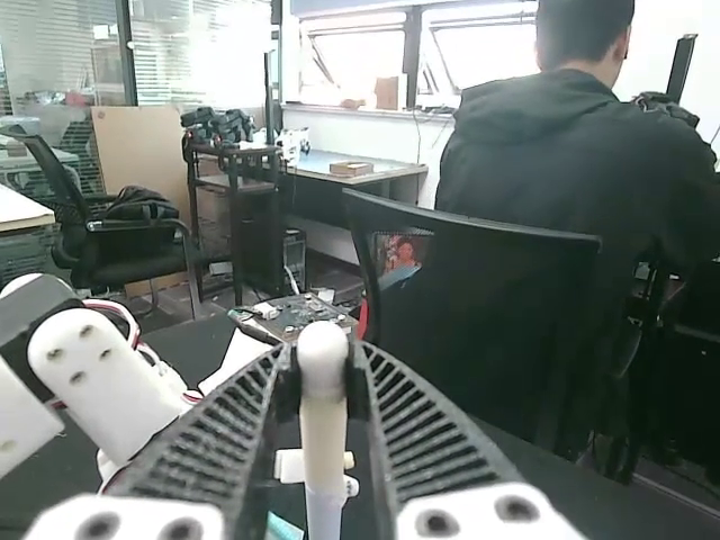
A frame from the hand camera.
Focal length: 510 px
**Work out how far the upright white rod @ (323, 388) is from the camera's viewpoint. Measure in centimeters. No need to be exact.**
The depth is 13cm.

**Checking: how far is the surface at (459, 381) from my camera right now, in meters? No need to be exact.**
It's 0.95m away.

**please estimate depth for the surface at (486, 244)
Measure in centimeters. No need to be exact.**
Looks like 84cm.

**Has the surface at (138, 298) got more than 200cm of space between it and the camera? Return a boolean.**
True

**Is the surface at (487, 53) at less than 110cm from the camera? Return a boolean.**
False

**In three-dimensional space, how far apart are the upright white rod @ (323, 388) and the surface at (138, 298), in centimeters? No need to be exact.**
Looks like 261cm.

